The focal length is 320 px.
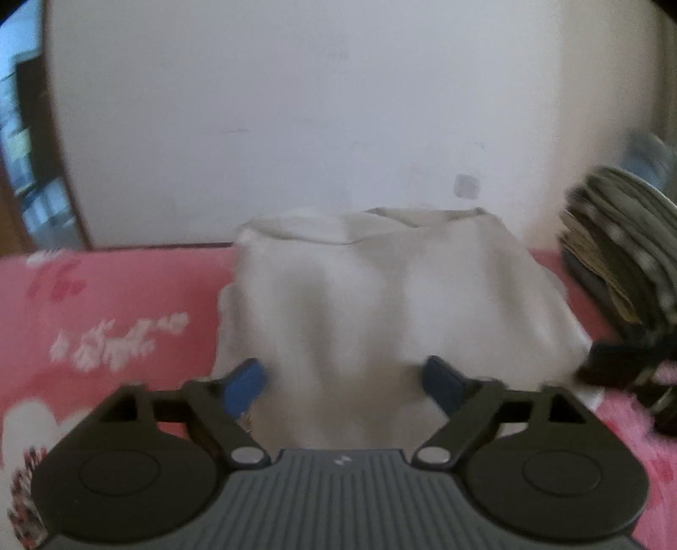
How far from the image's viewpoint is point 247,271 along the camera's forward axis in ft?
0.71

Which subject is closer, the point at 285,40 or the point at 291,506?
the point at 291,506

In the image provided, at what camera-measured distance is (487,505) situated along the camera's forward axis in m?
0.04

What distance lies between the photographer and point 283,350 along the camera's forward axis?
0.17 metres

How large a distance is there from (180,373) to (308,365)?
0.518 ft

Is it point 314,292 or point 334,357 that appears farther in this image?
point 314,292

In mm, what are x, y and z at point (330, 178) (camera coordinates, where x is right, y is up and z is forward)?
(-34, 382, 1042)

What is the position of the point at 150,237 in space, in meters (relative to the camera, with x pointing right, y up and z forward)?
(-0.822, 0.225, 1.179)

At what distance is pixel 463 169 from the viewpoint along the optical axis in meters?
1.01

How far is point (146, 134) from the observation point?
2.920ft

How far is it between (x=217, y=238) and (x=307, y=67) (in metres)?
0.73

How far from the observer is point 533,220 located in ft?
3.70

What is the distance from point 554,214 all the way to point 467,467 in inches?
56.11

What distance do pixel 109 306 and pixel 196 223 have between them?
915 millimetres

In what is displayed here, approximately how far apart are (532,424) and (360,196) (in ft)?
3.57

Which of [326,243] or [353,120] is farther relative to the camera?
[353,120]

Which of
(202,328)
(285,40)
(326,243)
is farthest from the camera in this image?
(285,40)

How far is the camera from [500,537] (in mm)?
35

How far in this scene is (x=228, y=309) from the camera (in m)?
0.22

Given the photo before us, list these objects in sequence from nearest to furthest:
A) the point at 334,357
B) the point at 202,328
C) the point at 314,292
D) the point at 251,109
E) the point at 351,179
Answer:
the point at 334,357
the point at 314,292
the point at 202,328
the point at 251,109
the point at 351,179

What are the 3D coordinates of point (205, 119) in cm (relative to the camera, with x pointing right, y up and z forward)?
(-45.5, 57.5, 88.0)

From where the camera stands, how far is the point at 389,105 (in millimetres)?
874

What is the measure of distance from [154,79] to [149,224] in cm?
60.2
